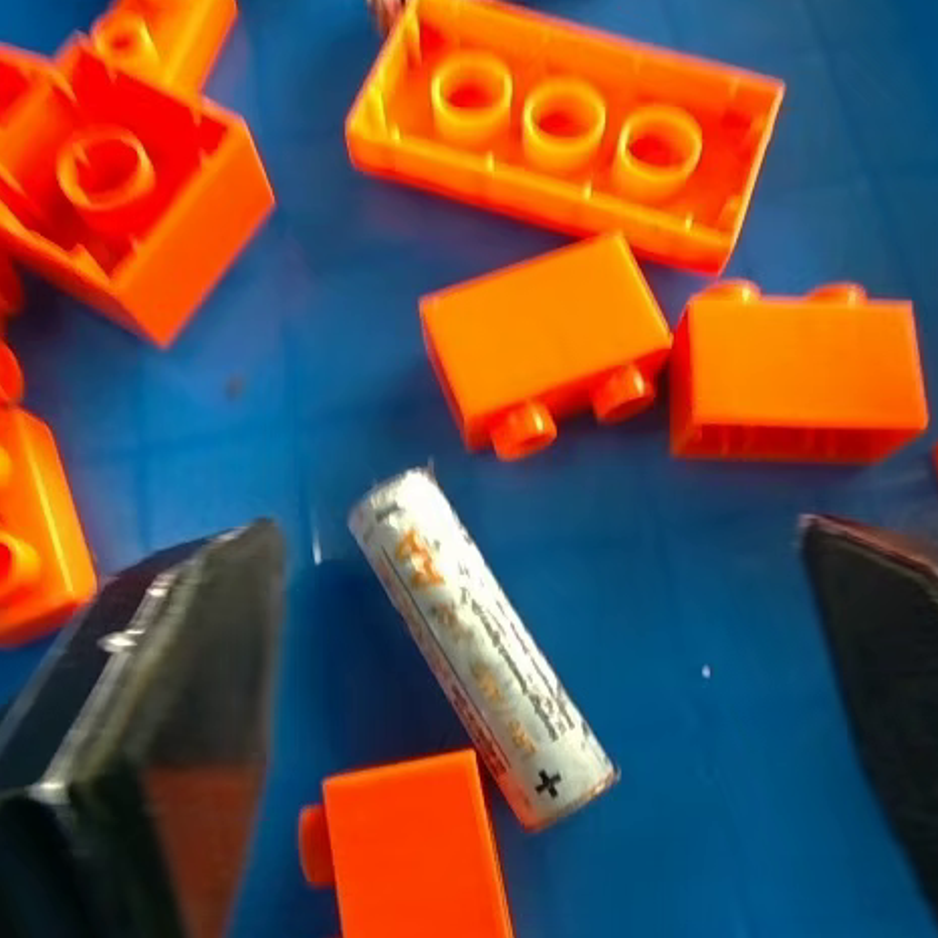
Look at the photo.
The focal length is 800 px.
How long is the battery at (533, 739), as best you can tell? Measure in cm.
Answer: 4.7cm
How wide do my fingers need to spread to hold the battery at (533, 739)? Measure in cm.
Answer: 1.3cm
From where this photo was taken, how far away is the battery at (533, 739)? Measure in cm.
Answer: 9.7cm
